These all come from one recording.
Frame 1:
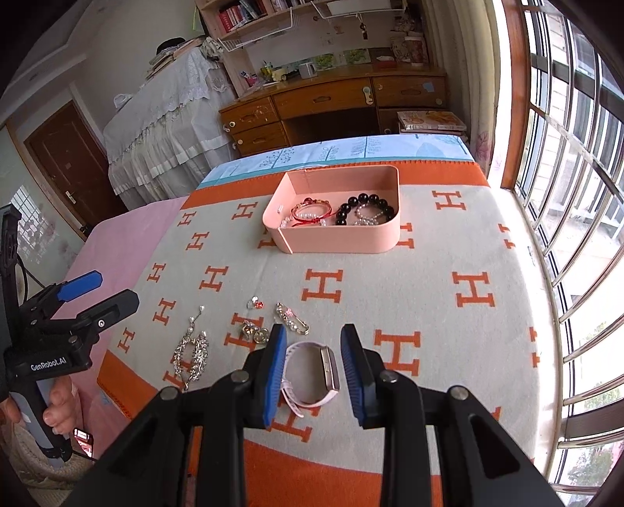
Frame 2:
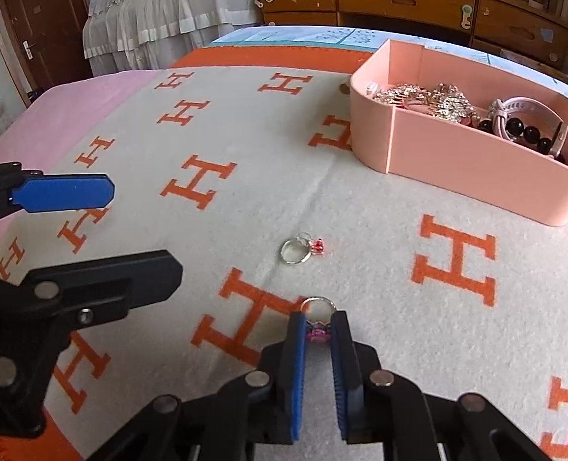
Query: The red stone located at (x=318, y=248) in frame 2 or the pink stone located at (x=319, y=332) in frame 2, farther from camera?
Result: The red stone.
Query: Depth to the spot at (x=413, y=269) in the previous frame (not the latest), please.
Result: 25.5cm.
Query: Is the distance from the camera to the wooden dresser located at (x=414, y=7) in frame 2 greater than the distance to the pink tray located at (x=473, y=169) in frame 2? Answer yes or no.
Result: Yes.
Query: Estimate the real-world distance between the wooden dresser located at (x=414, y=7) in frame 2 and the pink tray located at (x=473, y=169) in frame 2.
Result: 99.1cm.
